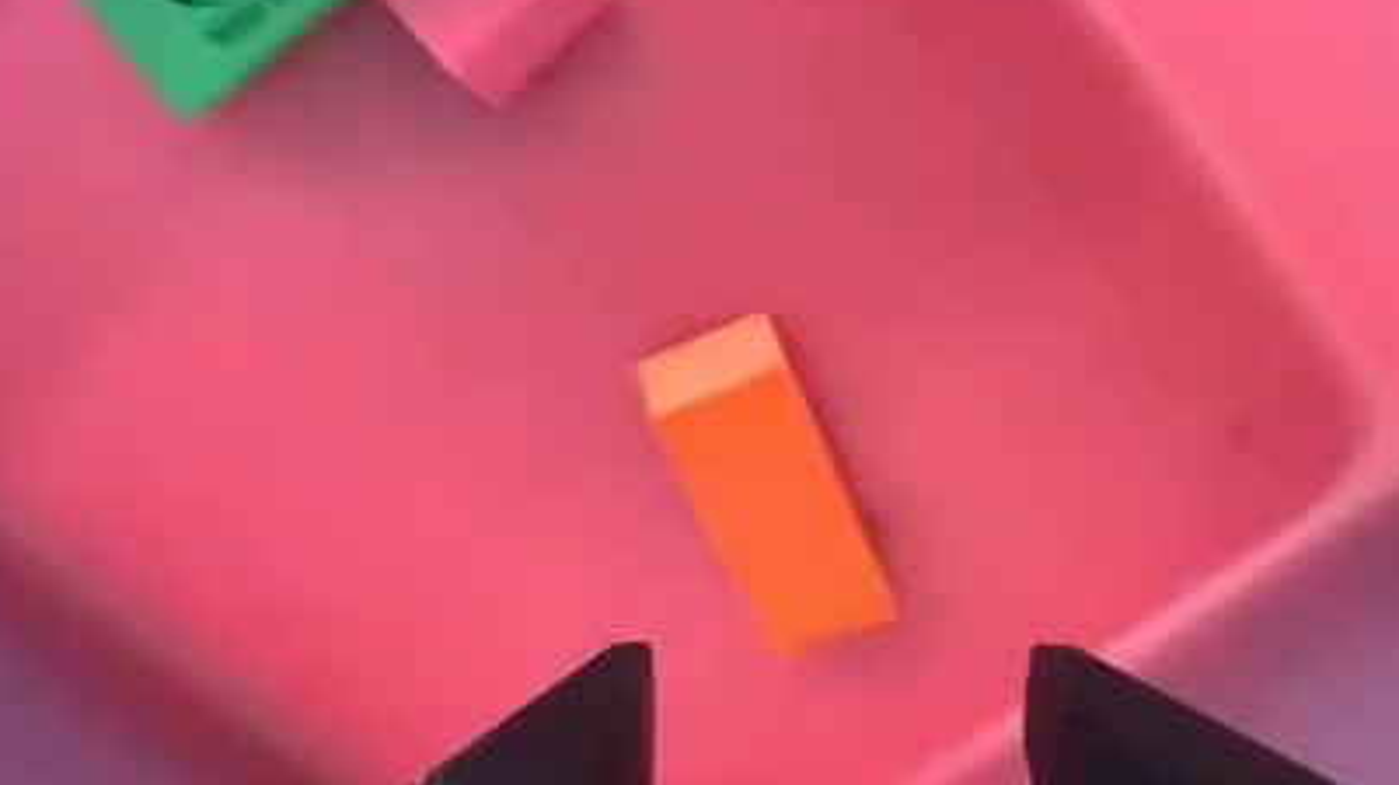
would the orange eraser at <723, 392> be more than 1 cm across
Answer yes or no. yes
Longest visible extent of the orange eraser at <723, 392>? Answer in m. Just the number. 0.049
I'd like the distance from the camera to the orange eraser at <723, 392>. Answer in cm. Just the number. 15.7
